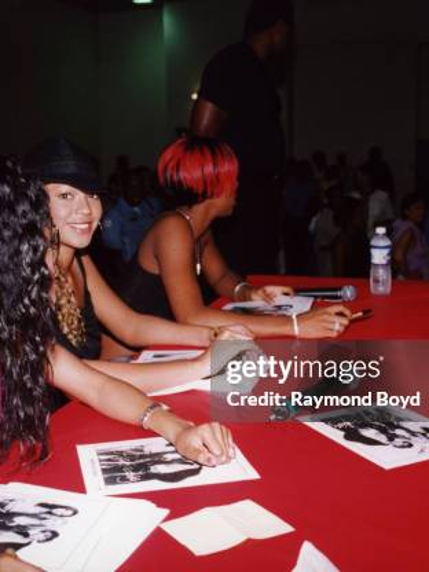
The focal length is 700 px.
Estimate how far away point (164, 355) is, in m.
1.872
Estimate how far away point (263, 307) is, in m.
2.418
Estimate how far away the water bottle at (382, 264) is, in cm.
259.4
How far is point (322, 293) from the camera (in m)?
2.548
